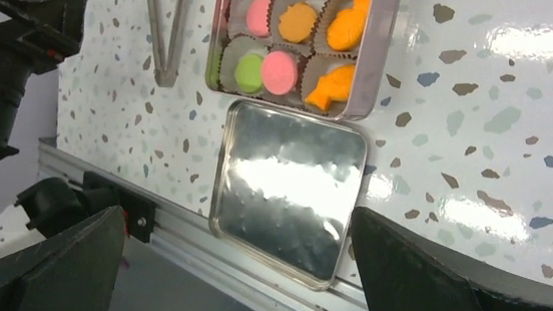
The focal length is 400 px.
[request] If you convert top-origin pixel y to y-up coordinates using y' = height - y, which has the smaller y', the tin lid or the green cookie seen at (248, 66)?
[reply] the tin lid
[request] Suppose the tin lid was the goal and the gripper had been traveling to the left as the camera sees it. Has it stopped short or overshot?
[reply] overshot
